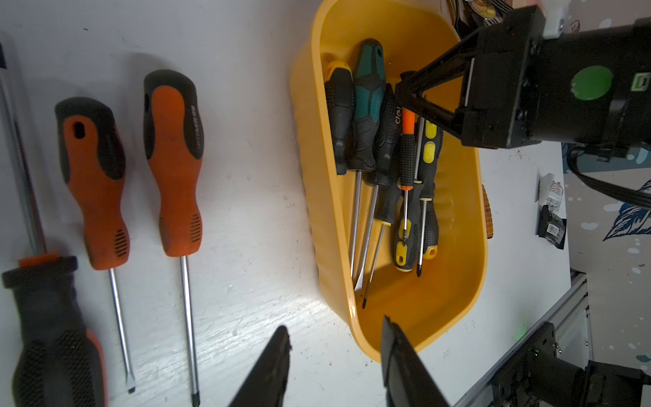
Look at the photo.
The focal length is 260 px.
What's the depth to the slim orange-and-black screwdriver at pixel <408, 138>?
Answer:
8.9 inches.
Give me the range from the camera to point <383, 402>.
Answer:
10.5 inches.
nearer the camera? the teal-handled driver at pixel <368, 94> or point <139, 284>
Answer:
Point <139, 284>.
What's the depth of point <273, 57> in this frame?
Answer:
7.8 inches.
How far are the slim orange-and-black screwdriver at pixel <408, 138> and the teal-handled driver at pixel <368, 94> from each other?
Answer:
2.1 inches.
